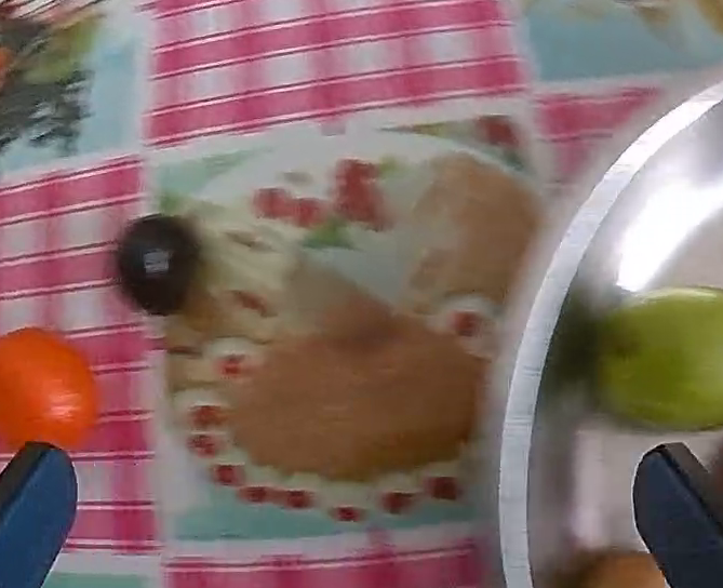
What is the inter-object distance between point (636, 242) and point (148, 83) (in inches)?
6.38

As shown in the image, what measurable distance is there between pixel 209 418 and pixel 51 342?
0.160 feet

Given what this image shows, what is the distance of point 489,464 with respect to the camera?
0.139 m

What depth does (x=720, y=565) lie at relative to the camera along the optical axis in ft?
0.251

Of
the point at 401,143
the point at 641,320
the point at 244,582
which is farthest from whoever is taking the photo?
the point at 401,143

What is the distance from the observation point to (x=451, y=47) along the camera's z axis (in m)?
0.199

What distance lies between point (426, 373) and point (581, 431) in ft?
0.146

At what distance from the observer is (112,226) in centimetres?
19.6

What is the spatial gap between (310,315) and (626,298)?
8.7cm

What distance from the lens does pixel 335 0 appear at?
0.207 meters

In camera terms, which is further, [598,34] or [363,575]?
[598,34]

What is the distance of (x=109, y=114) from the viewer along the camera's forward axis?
207mm

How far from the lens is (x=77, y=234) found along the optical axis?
0.197m

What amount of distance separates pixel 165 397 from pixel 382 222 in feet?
0.262

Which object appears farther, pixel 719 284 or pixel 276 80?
pixel 276 80

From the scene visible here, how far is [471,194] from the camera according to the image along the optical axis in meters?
0.187

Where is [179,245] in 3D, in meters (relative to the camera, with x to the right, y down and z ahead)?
(-0.048, -0.013, 0.171)

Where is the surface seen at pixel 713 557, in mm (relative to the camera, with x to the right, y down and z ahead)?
(50, 38, 79)

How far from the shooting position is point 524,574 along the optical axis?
133mm

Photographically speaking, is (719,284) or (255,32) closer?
(719,284)

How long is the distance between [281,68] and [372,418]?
0.371 feet

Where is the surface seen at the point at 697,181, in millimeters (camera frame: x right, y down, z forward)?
(95, -31, 168)

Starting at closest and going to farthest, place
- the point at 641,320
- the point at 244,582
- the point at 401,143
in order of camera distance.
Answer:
the point at 641,320 → the point at 244,582 → the point at 401,143
